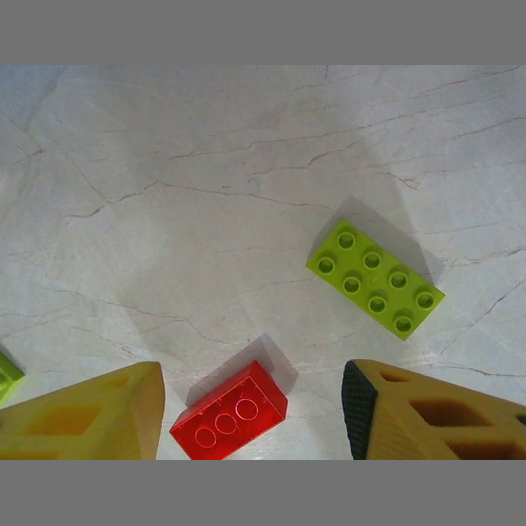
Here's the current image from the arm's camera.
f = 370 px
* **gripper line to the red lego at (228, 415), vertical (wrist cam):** 11 centimetres down
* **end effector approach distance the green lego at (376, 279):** 9 centimetres
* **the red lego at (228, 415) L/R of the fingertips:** left
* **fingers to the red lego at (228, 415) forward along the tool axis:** 8 centimetres
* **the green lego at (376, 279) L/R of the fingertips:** right
